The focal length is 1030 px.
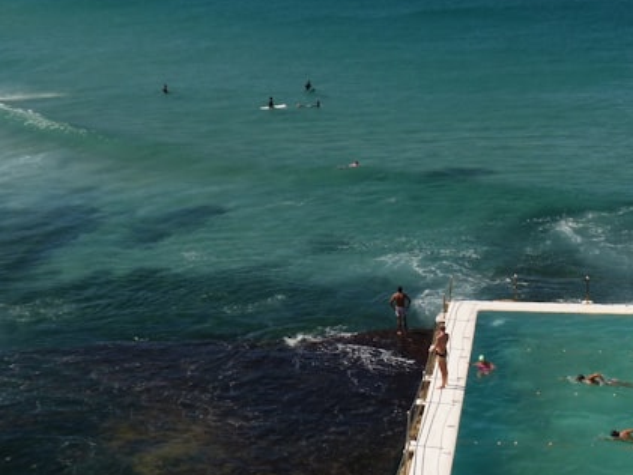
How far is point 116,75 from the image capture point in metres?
64.3

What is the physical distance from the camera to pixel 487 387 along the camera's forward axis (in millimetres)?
23718

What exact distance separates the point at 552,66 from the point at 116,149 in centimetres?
2881

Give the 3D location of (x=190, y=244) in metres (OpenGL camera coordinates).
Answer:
(-4.25, -0.19, -36.15)

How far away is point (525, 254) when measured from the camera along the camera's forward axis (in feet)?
109

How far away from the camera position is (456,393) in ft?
75.5

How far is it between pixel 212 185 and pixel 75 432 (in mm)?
18476

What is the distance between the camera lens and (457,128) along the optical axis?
4923cm

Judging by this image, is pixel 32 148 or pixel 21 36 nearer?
pixel 32 148

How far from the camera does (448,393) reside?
23.1 meters

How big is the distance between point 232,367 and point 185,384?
1360 mm

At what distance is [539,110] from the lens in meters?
52.0

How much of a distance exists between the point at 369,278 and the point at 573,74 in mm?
32991

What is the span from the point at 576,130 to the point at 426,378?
27184 mm

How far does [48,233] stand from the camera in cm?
3771

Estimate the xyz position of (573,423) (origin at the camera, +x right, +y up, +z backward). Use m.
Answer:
(5.57, -4.03, -22.07)

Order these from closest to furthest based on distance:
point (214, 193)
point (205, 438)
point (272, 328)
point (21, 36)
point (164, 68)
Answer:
point (205, 438) → point (272, 328) → point (214, 193) → point (164, 68) → point (21, 36)

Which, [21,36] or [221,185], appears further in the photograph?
[21,36]

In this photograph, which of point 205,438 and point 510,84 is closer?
point 205,438

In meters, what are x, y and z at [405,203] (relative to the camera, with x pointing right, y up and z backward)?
(3.39, 1.29, -38.97)

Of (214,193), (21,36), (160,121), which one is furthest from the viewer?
(21,36)

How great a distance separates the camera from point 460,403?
2257 cm

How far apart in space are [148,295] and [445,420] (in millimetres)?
13196
